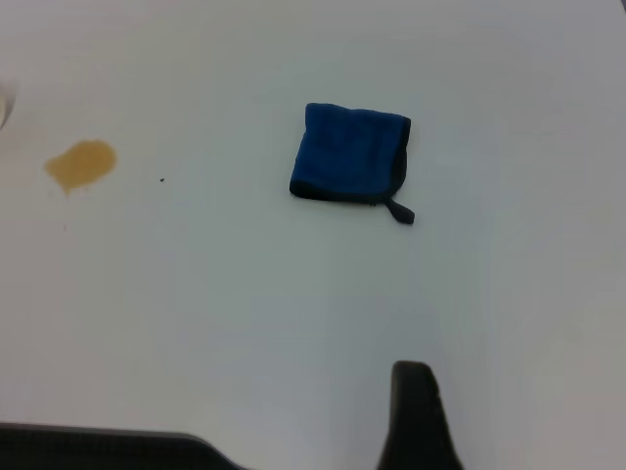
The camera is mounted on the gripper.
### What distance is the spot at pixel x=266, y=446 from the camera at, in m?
0.455 meters or so.

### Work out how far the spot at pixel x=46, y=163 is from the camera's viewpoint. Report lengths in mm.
606 millimeters, roughly.

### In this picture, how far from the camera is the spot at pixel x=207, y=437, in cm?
That's 45.9 centimeters.

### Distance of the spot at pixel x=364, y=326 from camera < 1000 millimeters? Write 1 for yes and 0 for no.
1

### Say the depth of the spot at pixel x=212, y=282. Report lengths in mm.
Around 530 millimeters.

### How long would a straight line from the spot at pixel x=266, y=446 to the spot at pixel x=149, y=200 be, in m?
Somewhere around 0.262 meters.

